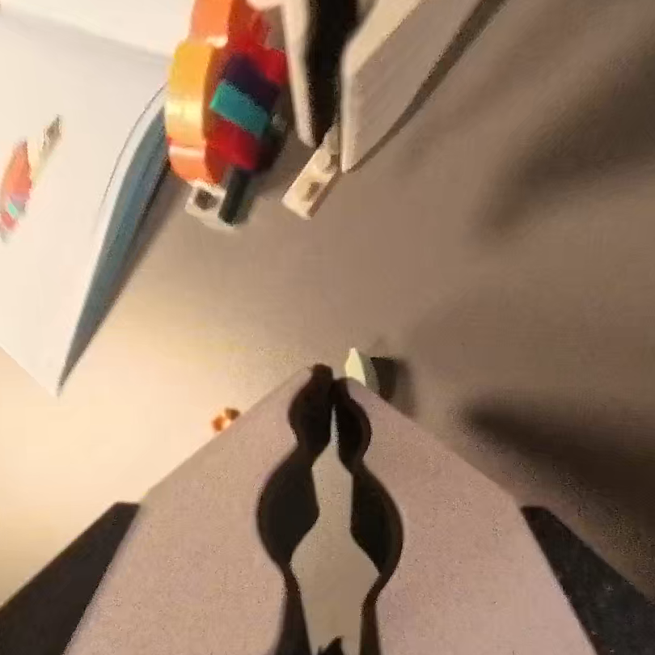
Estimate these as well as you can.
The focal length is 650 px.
Farther one, the surface at (645, 283) or the surface at (550, 15)?
Answer: surface at (550, 15)
Is the camera more than 0.1m away from the plate located at (312, 187)? Yes or no?
Answer: yes
what is distance of the surface at (210, 238) to the camera
In metres, please. Leave out the unit.
Answer: 0.220
Find out if the surface at (605, 59) is farther than 0.3m from the camera
Yes or no?
Answer: no
